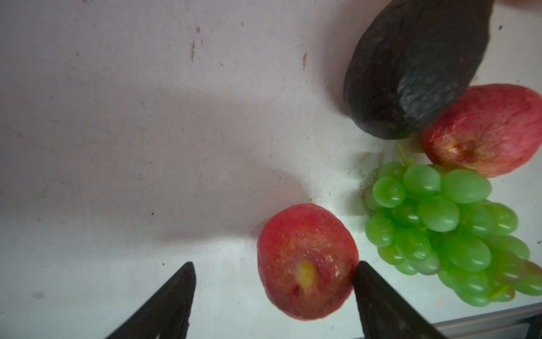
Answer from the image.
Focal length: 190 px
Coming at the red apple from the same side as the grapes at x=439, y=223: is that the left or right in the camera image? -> right
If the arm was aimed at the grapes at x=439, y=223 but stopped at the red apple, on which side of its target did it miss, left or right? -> left
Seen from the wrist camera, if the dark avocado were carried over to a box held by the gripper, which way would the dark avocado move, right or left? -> left
